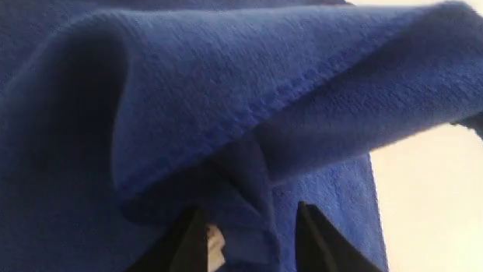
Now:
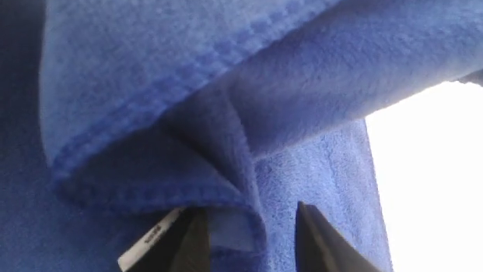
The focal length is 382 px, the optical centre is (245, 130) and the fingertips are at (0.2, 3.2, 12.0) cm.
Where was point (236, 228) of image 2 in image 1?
[253, 243]
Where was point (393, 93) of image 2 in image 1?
[391, 136]
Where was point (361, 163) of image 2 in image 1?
[364, 189]
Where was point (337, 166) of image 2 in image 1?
[341, 191]
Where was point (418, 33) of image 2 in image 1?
[411, 90]
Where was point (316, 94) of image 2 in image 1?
[326, 136]
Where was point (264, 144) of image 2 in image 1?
[280, 173]
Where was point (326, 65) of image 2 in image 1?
[335, 114]
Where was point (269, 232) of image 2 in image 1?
[280, 249]
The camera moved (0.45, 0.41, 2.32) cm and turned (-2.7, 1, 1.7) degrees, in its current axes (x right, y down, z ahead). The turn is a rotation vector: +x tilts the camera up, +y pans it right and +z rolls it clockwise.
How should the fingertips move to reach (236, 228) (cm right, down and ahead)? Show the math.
Same point in image 1: (253, 243)
Lens distortion: small
Without the rotation = (253, 243) rotated by (2.7, -1, -1.7) degrees = (249, 223)
Parallax in x = 249 - 236 = 13 px
Pixels from centre = 249 - 245 = 4 px
Depth = (focal length · move right - pixels from centre · move ahead) / parallax = (382 · 0.45 - 4 · 2.32) / 13 = (171.9 - 9.28) / 13 = 162.62 / 13 = 12.5 cm
Right of the camera = (x - centre x) · depth / focal length = (236 - 245) · 12.5 / 382 = -0.3 cm
Down from the camera = (y - centre y) · depth / focal length = (228 - 130) · 12.5 / 382 = 3.2 cm
Offset = (right, down, depth) - fingertips = (-0.3, 3.2, 12.5) - (0.2, 3.2, 12.0) = (-0.5, 0.0, 0.5) cm
Between the fingers? maybe
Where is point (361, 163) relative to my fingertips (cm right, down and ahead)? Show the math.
Same point in image 1: (364, 189)
Lens distortion: small
Without the rotation = (364, 189) rotated by (2.7, -1, -1.7) degrees = (357, 167)
Parallax in x = 357 - 361 = -4 px, too small to triangulate
Depth ≈ 19.2 cm
Right of the camera = (x - centre x) · depth / focal length = (361 - 245) · 19.2 / 382 = 5.8 cm
Down from the camera = (y - centre y) · depth / focal length = (163 - 130) · 19.2 / 382 = 1.7 cm
Offset = (right, down, depth) - fingertips = (5.8, 1.7, 19.2) - (0.2, 3.2, 12.0) = (5.6, -1.5, 7.2) cm
Between the fingers? no
